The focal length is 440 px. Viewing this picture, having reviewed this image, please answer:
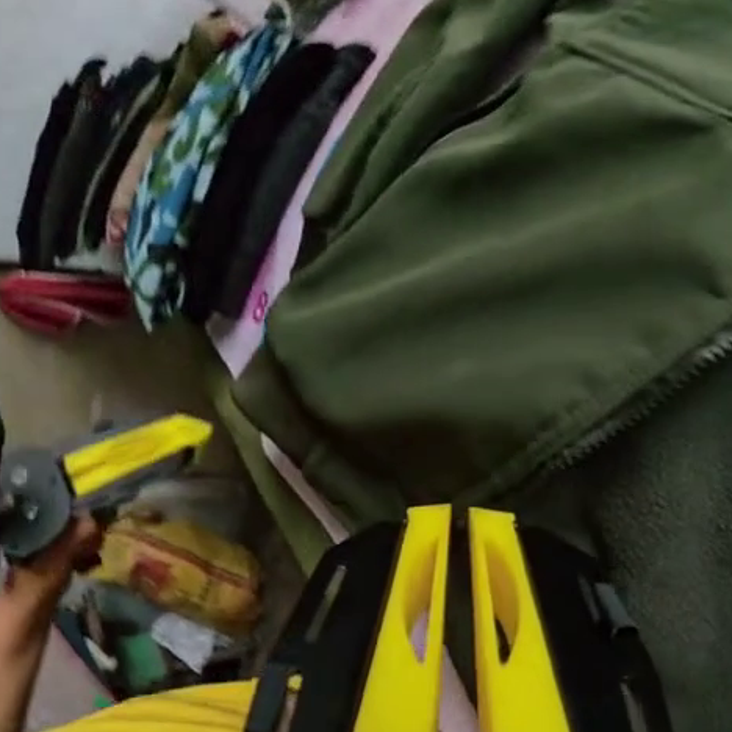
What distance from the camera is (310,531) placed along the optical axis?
0.342 metres

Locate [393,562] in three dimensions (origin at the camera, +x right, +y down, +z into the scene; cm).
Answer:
(0.5, 4.2, 8.9)

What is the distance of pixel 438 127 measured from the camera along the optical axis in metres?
0.257

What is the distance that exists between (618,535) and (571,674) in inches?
3.65

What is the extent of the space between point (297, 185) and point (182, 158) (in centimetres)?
12.6

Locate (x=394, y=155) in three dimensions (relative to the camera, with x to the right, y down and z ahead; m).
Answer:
(0.013, -0.134, 0.271)

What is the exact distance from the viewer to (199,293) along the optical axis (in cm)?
46.1

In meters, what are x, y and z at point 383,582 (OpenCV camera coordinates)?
(0.003, 0.044, 0.083)

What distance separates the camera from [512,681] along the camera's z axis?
0.182 feet

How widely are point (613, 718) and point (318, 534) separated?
1.016 ft

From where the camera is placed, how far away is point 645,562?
0.118 m

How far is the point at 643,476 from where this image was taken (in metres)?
0.125

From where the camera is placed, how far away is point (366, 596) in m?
0.079

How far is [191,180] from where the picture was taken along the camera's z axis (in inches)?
16.29

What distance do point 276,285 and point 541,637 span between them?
421mm

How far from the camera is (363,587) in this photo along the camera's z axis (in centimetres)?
8.2
